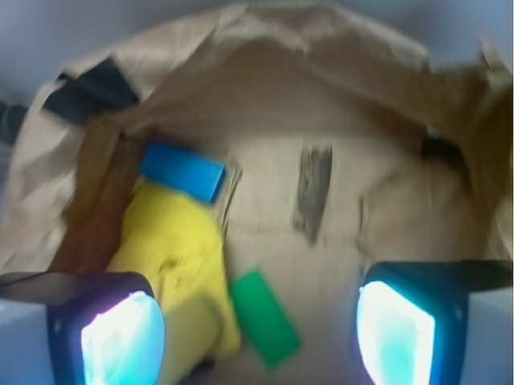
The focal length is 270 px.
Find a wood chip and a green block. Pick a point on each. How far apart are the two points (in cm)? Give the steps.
Wood chip: pixel (314, 191), depth ≈ 19.2 cm
Green block: pixel (265, 318), depth ≈ 17.8 cm
Difference across the image ≈ 9.4 cm
Depth difference = 19.2 − 17.8 = 1.4 cm
Straight-line distance = √(difference across the image² + depth difference²) = √(9.4² + 1.4²) = 9.5 cm
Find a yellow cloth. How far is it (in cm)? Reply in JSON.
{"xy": [169, 249], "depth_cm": 18.6}
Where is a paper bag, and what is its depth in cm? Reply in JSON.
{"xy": [321, 47], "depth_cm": 13.6}
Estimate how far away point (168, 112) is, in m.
0.20
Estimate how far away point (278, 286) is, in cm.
19.5
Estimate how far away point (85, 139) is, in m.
0.12
